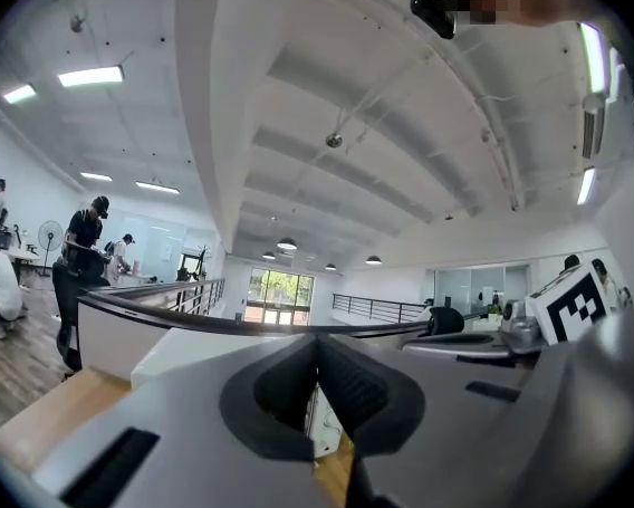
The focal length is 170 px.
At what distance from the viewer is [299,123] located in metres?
2.33

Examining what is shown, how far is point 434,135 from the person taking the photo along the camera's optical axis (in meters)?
2.01

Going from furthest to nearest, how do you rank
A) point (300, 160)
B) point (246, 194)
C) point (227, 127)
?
point (246, 194), point (300, 160), point (227, 127)

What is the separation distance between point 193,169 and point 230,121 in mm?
2856

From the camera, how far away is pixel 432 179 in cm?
289.8

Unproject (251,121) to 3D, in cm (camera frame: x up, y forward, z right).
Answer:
(210.8, 214.0, -102.4)

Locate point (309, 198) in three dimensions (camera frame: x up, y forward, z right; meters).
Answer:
(1.484, 4.323, -0.189)

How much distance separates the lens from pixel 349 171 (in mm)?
3411

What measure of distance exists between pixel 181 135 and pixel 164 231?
2524 millimetres

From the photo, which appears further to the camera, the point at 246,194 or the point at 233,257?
the point at 233,257

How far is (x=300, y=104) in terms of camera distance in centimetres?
193.4

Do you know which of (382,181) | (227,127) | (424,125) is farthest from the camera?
(382,181)

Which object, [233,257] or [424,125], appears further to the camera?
[233,257]

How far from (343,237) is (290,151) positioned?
12.385 feet

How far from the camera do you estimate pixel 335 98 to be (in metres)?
1.71

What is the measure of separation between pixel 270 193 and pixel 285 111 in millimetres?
2187

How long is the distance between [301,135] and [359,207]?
8.342ft

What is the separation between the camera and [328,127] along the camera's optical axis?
2337mm

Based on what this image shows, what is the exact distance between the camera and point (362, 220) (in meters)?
5.09

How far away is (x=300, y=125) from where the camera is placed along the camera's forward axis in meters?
2.38

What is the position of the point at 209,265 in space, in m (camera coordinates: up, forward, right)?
(-0.306, 4.020, -2.870)

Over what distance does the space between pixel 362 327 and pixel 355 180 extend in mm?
3390
